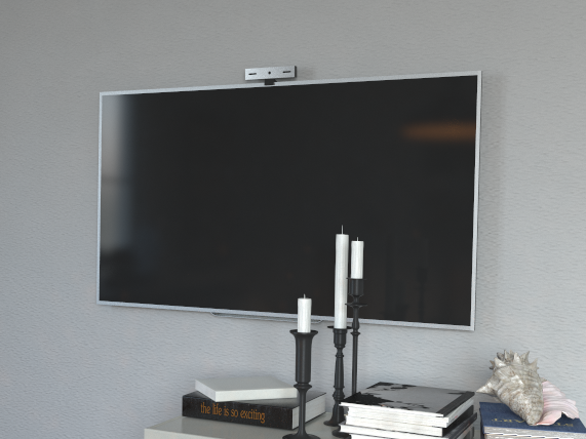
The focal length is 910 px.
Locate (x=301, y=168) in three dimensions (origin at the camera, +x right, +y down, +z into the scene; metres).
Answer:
(0.02, -0.13, 2.34)

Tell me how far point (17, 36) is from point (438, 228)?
1.42 m

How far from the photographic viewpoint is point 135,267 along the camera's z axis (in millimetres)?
2522

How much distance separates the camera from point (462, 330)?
7.30ft

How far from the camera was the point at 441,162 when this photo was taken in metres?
2.21

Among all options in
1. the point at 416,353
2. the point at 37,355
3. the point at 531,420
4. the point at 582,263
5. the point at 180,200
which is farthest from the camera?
the point at 37,355

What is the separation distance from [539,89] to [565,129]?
0.36 feet

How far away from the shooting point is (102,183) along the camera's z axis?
8.42ft

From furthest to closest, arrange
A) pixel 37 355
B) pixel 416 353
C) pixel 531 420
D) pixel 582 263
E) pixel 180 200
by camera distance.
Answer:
pixel 37 355 → pixel 180 200 → pixel 416 353 → pixel 582 263 → pixel 531 420

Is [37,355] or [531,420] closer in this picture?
[531,420]

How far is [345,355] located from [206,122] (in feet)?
2.35

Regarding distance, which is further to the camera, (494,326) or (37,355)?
(37,355)

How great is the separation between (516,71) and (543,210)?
330mm

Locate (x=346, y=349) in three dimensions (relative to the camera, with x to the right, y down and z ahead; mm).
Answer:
(135, 331, 2334)

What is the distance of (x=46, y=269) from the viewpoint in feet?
8.81

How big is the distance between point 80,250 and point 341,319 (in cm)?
94

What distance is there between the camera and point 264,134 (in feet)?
7.81

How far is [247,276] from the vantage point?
94.3 inches

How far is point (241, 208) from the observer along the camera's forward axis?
2.40m

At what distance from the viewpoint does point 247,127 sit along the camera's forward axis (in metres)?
2.40

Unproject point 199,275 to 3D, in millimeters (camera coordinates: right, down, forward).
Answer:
(-253, 151, 2447)

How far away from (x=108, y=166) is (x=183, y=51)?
39cm

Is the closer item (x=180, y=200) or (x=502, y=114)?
(x=502, y=114)
